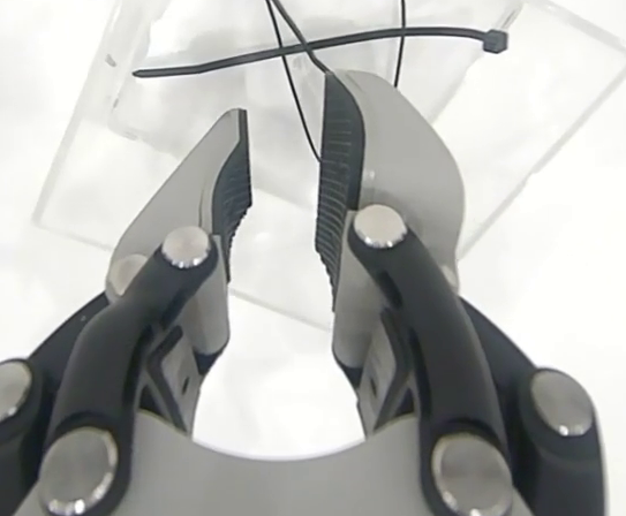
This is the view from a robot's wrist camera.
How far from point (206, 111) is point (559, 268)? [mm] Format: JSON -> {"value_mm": 135}
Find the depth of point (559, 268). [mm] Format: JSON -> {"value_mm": 194}
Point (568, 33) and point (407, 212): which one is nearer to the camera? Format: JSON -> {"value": "point (407, 212)"}
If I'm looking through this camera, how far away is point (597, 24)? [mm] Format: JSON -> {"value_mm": 131}
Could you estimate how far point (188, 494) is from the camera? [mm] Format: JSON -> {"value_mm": 65}
